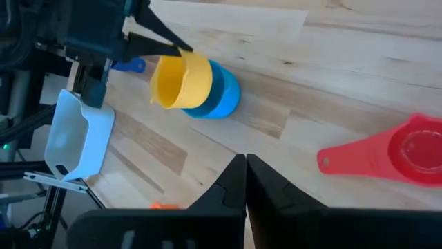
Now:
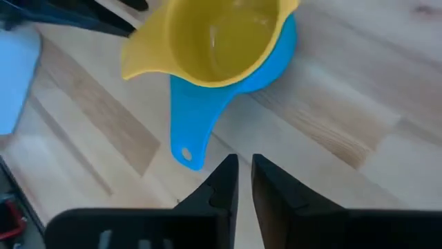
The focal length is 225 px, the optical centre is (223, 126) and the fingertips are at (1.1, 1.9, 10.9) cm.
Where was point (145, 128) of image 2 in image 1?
[178, 147]
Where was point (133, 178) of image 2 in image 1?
[175, 179]
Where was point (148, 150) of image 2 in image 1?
[181, 158]
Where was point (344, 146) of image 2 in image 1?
[271, 129]
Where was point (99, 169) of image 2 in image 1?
[155, 179]
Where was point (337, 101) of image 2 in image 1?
[264, 109]
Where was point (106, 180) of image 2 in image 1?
[160, 185]
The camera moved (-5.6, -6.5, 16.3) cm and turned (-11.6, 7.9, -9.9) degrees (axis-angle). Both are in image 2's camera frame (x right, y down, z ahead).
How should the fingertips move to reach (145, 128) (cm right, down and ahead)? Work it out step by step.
Match in image 1: (178, 147)
Lens distortion: small
Corrected for the turn = (178, 147) rotated by (11.6, -7.9, 9.9) degrees = (145, 90)
Shift in y = 90 - 128 = -38 px
Pixels from centre = 90 - 126 = -36 px
Depth = (focal length * move down - pixels from centre * move ahead) / shift = (225 * (-6.5) - (-36) * 16.3) / (-38) = (-1462.5 - (-586.8)) / (-38) = -875.7 / (-38) = 23.0 cm
Right of the camera = (x - centre x) * depth / focal length = (145 - 223) * 23.0 / 225 = -8.0 cm
Down from the camera = (y - centre y) * depth / focal length = (128 - 126) * 23.0 / 225 = 0.2 cm
From the fingertips = (right, down, depth) - fingertips = (-8.0, 0.2, 23.0) - (1.1, 1.9, 10.9) = (-9.1, -1.7, 12.1) cm
Between the fingers? no
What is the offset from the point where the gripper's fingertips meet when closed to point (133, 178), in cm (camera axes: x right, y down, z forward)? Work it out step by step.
Match in image 1: (175, 179)
Lens distortion: small
Corrected for the turn = (175, 179) rotated by (11.6, -7.9, 9.9) degrees = (138, 122)
Shift in y = 122 - 178 = -56 px
Pixels from centre = 122 - 126 = -4 px
Depth = (focal length * move down - pixels from centre * move ahead) / shift = (225 * (-6.5) - (-4) * 16.3) / (-56) = (-1462.5 - (-65.2)) / (-56) = -1397.3 / (-56) = 25.0 cm
Right of the camera = (x - centre x) * depth / focal length = (133 - 223) * 25.0 / 225 = -10.0 cm
Down from the camera = (y - centre y) * depth / focal length = (178 - 126) * 25.0 / 225 = 5.8 cm
From the fingertips = (right, down, depth) - fingertips = (-10.0, 5.8, 25.0) - (1.1, 1.9, 10.9) = (-11.1, 3.9, 14.1) cm
Between the fingers? no
